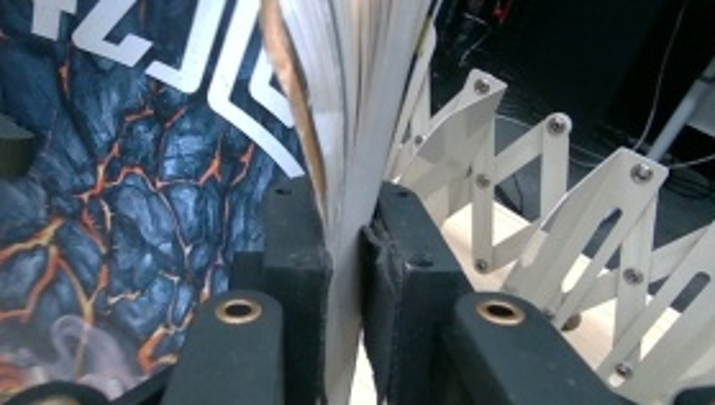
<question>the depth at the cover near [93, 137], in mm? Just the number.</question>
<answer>155</answer>
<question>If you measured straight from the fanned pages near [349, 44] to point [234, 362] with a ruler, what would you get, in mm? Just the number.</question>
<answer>45</answer>
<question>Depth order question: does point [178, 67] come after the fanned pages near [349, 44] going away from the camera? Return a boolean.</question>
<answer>true</answer>
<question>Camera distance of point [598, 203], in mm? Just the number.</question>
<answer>312</answer>
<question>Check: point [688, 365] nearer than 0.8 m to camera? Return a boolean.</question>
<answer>true</answer>
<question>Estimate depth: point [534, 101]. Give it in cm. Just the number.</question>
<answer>211.3</answer>
